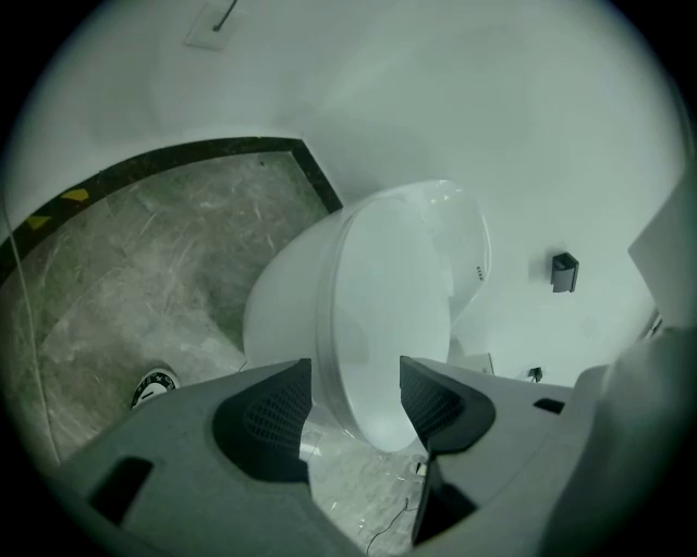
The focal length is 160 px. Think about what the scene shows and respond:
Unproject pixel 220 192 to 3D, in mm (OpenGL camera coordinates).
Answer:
(-431, 282, -409)

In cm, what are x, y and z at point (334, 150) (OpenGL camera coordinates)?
(-8.9, 59.0, -64.1)

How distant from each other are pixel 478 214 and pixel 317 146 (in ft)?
2.44

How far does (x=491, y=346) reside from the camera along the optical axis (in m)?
0.94

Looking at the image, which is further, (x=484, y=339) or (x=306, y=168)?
(x=484, y=339)

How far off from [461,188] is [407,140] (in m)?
0.36

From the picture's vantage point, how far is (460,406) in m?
0.05

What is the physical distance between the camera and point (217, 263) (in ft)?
1.25

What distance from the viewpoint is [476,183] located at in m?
0.52

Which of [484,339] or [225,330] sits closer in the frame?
[225,330]

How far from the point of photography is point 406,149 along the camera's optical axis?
1.791 feet

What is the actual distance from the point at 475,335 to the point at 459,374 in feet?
3.98

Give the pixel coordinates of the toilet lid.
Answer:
(391, 317)

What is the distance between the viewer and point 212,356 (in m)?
0.32

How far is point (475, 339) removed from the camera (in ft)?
3.15

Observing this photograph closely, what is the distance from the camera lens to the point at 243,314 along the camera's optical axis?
0.41 metres

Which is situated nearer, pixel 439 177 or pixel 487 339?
pixel 439 177

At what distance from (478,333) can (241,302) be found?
1290 millimetres
